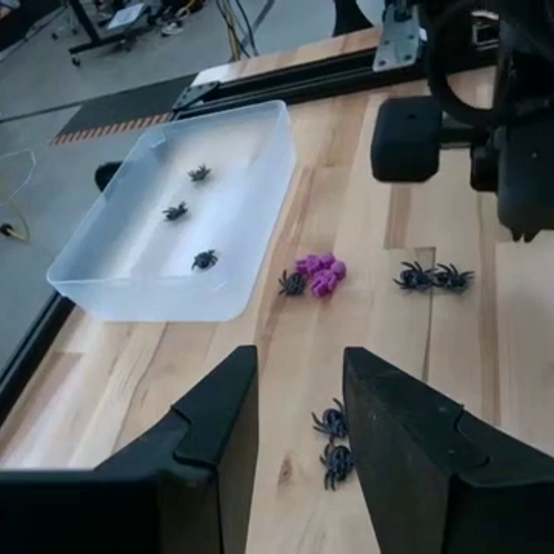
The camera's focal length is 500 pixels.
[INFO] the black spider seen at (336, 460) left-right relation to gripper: Right
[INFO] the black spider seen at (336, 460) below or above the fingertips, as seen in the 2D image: Below
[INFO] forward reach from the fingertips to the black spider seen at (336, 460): 0.157 m
